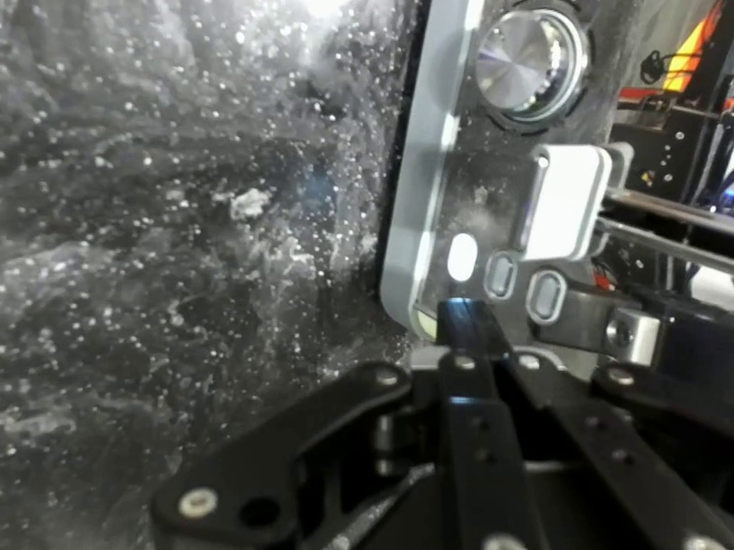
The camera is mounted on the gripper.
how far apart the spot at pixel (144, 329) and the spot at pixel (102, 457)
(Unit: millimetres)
The distance is about 48 millimetres.
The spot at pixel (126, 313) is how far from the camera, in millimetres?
Close to 173 millimetres.
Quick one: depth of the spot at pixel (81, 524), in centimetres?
Its depth is about 19.2 centimetres.
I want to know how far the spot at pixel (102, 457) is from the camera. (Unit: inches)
That's 7.4 inches.
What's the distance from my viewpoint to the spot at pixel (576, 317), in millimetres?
Its depth is about 165 millimetres.
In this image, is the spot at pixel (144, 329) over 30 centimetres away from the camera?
nope
